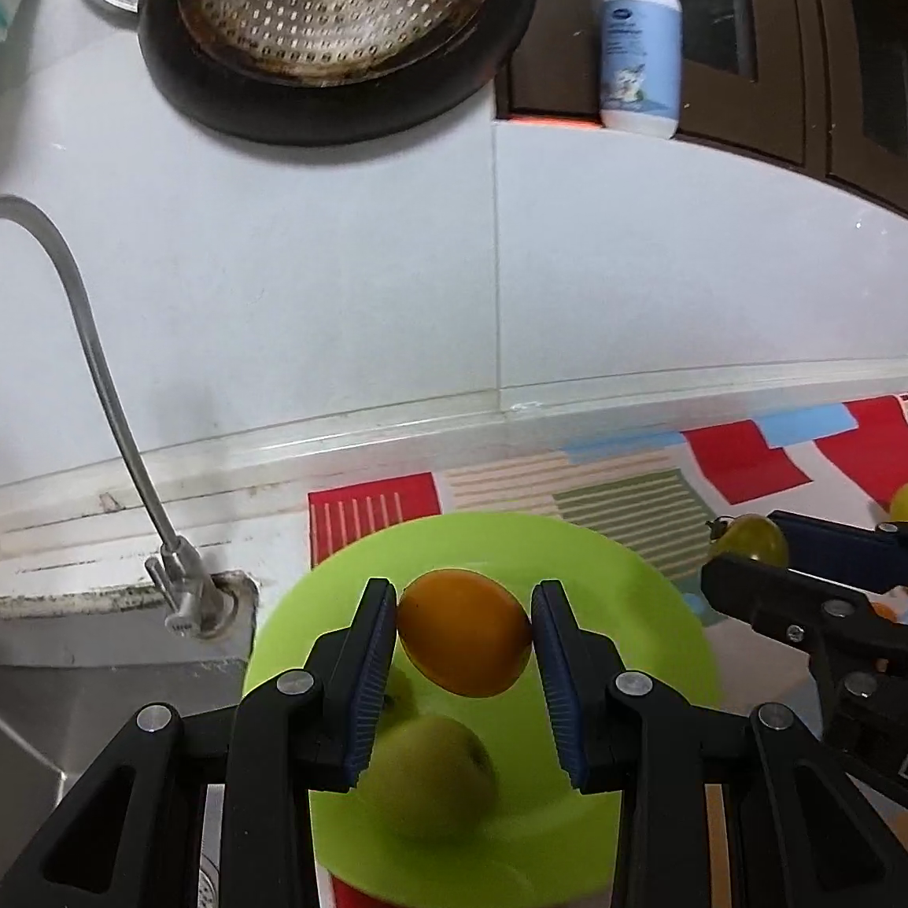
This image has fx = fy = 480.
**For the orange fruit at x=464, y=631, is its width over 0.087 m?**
No.

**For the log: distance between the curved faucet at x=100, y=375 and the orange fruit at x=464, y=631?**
0.195 m.

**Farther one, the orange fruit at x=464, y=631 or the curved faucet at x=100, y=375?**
The curved faucet.

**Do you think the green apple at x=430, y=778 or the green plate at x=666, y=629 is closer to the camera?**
The green apple.

